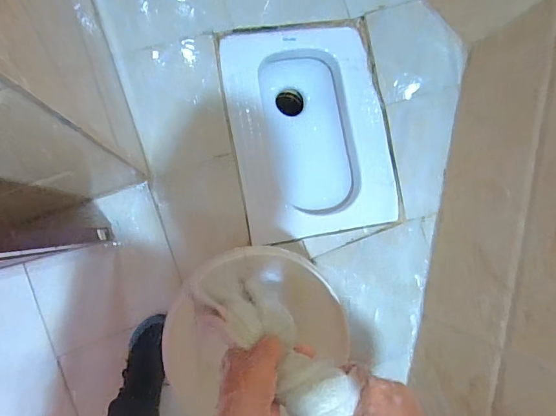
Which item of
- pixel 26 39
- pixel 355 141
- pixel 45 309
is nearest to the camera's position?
pixel 26 39

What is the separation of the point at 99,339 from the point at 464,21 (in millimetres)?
1146

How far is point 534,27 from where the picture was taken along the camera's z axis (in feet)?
2.522

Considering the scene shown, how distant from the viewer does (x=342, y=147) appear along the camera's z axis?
1.046 metres

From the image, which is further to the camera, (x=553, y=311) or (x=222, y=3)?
(x=222, y=3)

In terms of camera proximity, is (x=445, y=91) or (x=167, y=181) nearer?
(x=167, y=181)

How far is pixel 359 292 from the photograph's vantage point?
3.113 feet

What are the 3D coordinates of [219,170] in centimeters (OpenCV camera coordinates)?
(-13.8, -8.9, 91.4)

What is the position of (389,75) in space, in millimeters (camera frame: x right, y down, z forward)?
(279, -331, 970)

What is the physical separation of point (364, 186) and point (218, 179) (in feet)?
1.185

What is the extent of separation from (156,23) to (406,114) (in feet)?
2.095

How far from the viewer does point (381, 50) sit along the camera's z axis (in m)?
0.964

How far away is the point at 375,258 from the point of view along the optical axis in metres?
0.957

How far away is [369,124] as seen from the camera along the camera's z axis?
96.9cm

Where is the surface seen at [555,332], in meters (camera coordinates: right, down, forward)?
(0.422, 0.190, 0.591)

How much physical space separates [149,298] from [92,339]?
0.486 ft

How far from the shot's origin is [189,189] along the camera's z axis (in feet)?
2.943

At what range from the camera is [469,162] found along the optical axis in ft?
2.983

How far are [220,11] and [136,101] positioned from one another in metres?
0.289

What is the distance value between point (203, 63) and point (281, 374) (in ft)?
2.480

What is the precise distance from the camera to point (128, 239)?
0.866 meters

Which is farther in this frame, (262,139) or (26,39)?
(262,139)

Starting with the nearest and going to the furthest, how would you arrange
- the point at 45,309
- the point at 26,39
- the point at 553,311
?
the point at 26,39
the point at 553,311
the point at 45,309
